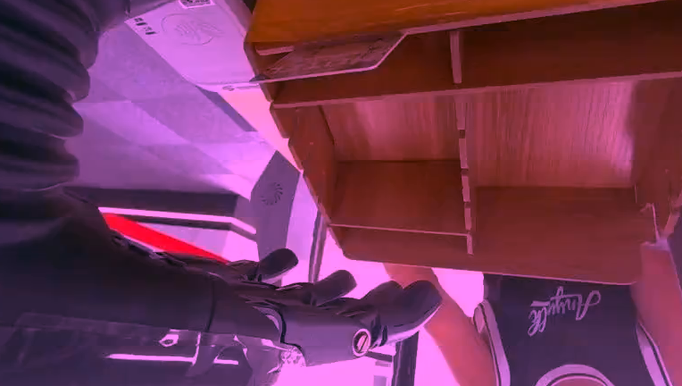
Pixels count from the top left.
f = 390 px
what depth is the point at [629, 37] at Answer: Approx. 15.3 cm
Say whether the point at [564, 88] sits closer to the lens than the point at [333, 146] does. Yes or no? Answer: Yes
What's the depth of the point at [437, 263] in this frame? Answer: Approx. 26.4 cm
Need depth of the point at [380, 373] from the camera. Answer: Approx. 334.2 cm
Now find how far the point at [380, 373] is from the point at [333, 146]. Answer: Approx. 346.5 cm
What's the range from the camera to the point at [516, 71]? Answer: Approx. 16.5 cm
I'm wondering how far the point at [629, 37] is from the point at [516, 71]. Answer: Approx. 4.3 cm
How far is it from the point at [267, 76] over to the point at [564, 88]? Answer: Approx. 15.8 cm
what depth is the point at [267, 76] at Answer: Approx. 15.4 cm
